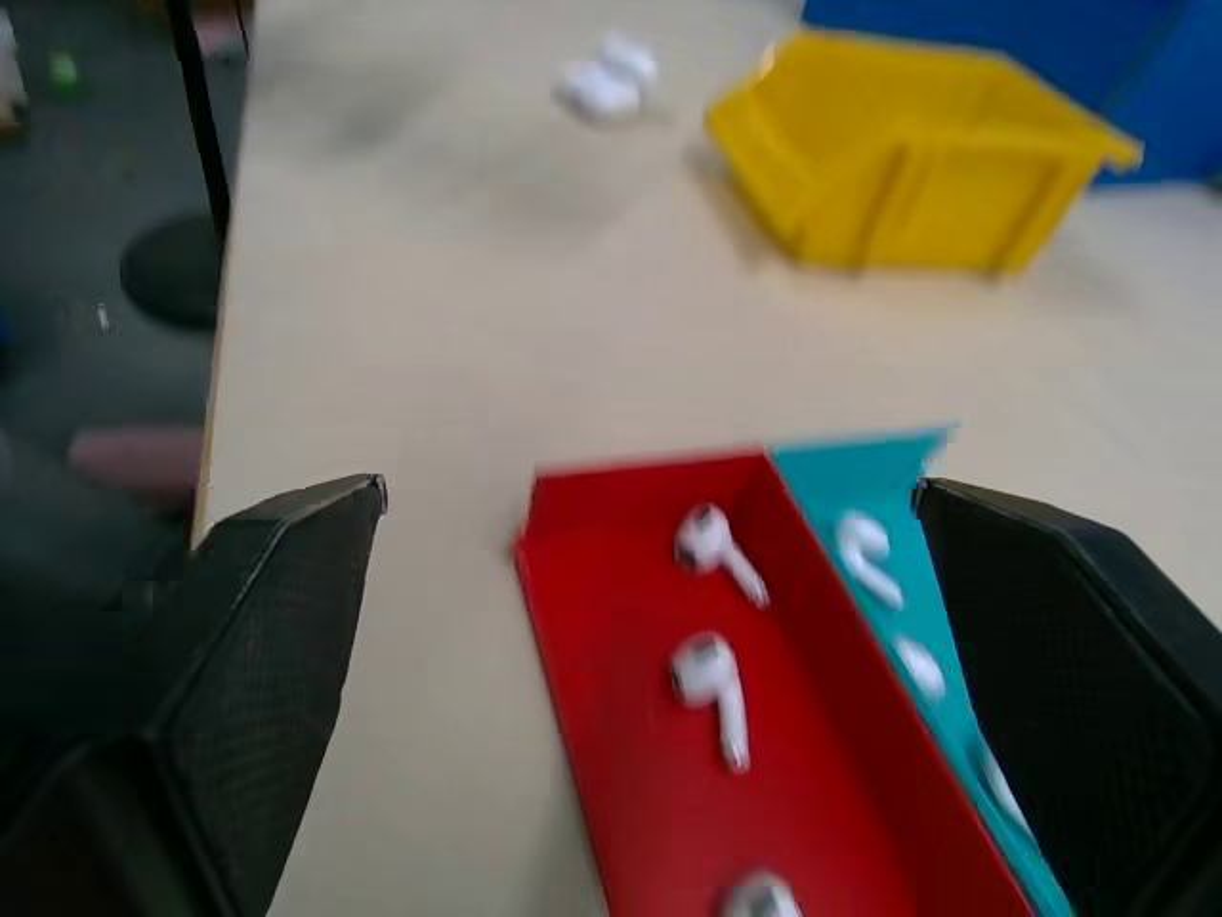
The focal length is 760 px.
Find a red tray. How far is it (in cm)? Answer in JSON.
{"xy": [850, 807], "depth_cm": 19.9}
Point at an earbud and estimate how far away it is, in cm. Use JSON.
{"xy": [707, 545], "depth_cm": 23.7}
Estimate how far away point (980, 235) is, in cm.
39.6
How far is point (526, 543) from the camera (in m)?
0.237
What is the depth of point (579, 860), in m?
0.184
